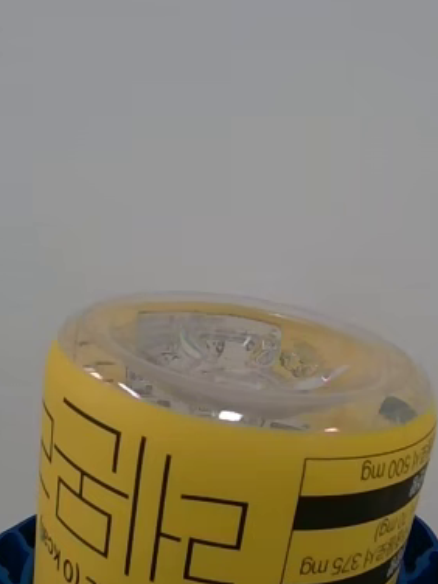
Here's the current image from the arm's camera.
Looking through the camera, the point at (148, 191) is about 9.5 inches away.
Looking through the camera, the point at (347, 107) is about 9.3 inches away.
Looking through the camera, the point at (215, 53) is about 9.5 inches away.
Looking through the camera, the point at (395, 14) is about 9.1 inches away.
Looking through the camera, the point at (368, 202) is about 9.1 inches away.
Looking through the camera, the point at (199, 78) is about 9.6 inches away.
